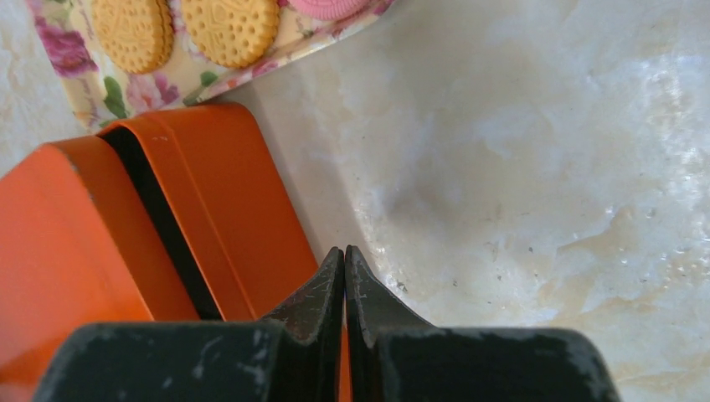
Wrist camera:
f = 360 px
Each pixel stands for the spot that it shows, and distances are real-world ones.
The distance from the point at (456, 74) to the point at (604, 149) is 5.8 cm.
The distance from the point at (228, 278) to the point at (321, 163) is 6.7 cm.
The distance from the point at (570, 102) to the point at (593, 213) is 4.1 cm.
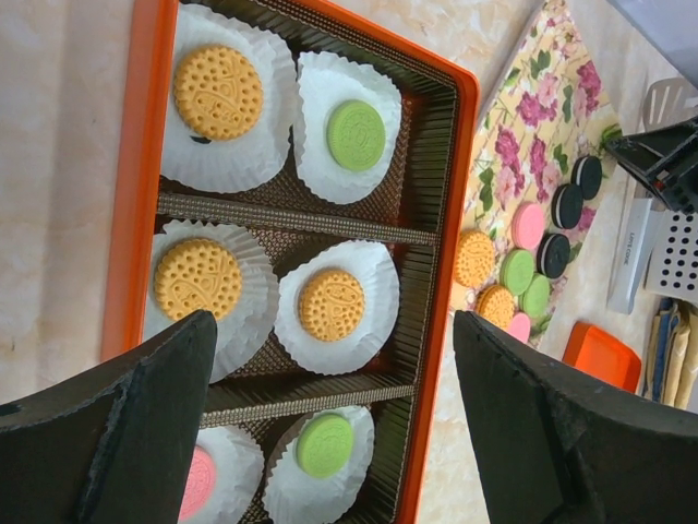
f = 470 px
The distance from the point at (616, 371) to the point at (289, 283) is 55.7 cm.
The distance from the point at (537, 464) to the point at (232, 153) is 22.4 cm.
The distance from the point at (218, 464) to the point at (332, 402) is 7.8 cm.
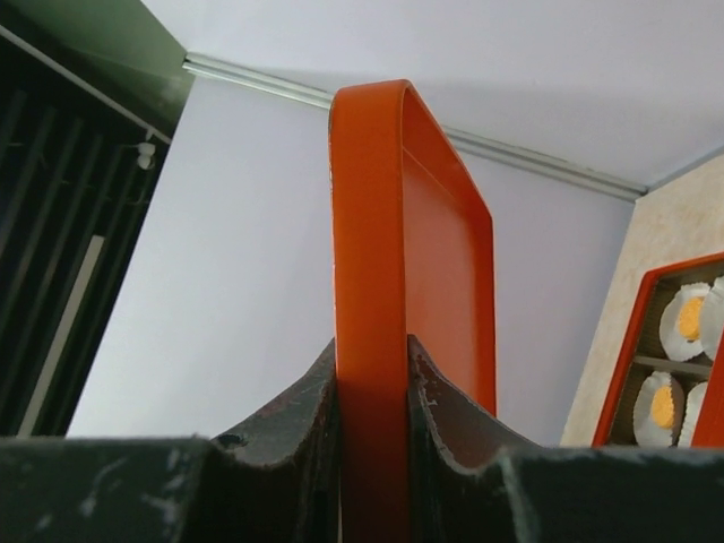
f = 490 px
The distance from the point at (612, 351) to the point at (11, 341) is 251.3 cm.
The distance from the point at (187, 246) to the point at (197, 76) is 35.3 cm.
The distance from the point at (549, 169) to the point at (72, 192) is 216.0 cm.
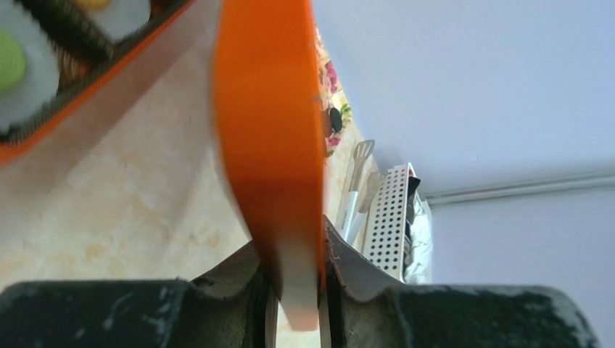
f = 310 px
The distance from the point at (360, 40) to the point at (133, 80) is 43.7 cm.
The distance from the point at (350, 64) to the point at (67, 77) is 50.7 cm.
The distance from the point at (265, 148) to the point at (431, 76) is 63.5 cm.
